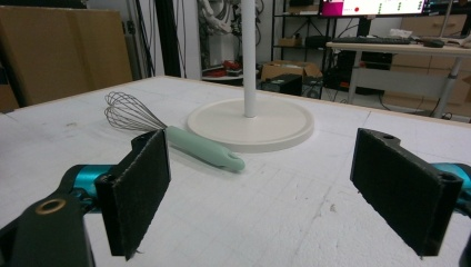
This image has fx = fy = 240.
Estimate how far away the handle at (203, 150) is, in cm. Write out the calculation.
Real span ≈ 2.3 cm
Edges: (200, 157), (208, 140)
Apparent span = √((208 − 200)² + (157 − 140)²) = 19 px
Depth = focal length × real span / apparent span = 240 × 2.3 / 19 = 29.1 cm
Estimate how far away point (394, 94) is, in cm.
236.2
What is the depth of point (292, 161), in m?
0.30
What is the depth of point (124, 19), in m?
2.10
